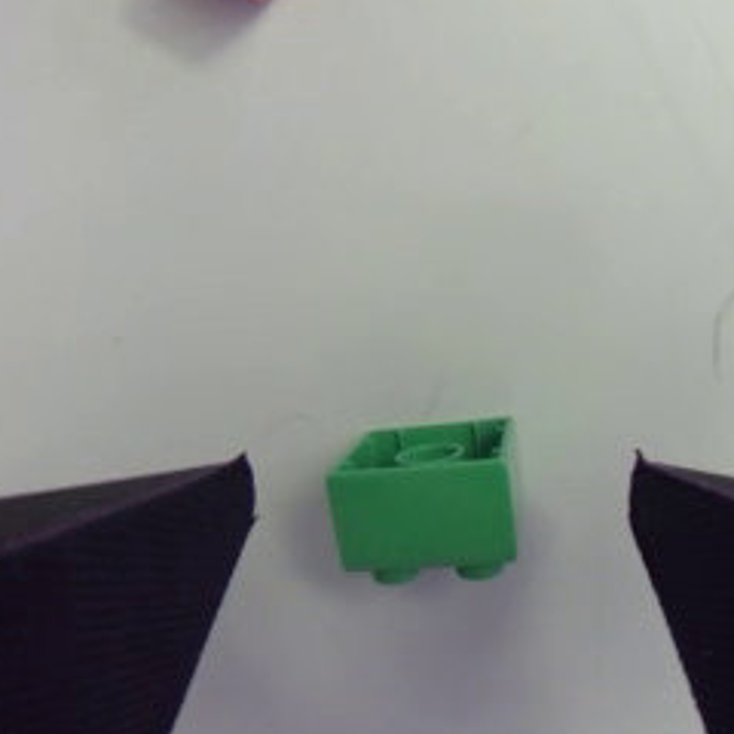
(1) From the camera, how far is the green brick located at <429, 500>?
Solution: ~11.4 centimeters.
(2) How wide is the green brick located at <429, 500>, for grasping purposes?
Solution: ~3.1 centimeters.
